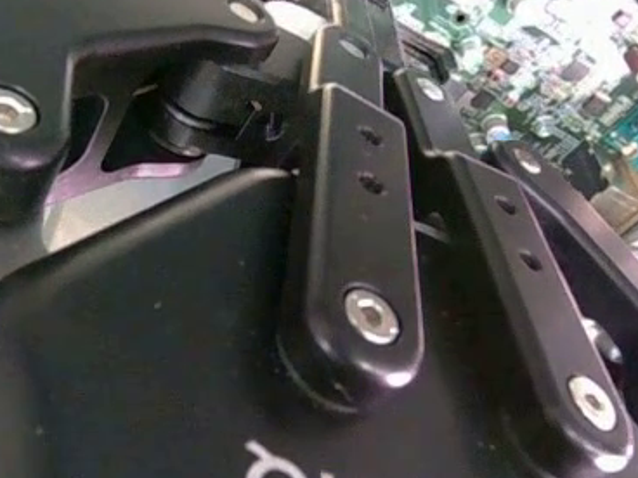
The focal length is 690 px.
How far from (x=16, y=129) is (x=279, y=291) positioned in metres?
0.031

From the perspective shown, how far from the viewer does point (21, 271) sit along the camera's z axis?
6.0 centimetres

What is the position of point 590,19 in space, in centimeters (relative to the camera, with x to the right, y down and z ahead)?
(8.2, -6.6, 21.5)

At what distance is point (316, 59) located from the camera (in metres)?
0.106

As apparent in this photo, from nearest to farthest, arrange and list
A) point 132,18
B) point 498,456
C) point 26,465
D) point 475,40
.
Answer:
point 26,465 → point 498,456 → point 132,18 → point 475,40

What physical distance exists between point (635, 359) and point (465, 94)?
0.149 meters

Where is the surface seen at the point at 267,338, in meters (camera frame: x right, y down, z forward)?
(-0.005, 0.009, 0.065)

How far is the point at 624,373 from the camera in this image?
3.80 inches

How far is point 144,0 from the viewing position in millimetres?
95

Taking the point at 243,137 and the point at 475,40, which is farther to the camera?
the point at 475,40

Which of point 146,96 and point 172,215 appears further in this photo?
point 146,96

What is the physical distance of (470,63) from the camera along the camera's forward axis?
0.221 metres

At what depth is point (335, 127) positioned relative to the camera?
0.088 metres

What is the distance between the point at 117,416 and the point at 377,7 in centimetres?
10.5

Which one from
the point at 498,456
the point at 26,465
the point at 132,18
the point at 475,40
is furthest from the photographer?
the point at 475,40

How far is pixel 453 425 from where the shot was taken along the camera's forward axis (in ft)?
0.224

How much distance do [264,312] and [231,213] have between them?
0.014 m

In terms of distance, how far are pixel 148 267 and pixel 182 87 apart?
0.045 metres

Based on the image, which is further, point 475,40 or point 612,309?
point 475,40

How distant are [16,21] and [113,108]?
0.018 meters

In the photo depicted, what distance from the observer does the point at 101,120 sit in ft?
0.304

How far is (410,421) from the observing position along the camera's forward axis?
0.066 meters

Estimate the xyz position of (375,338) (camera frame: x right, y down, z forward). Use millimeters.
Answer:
(5, 9, 64)
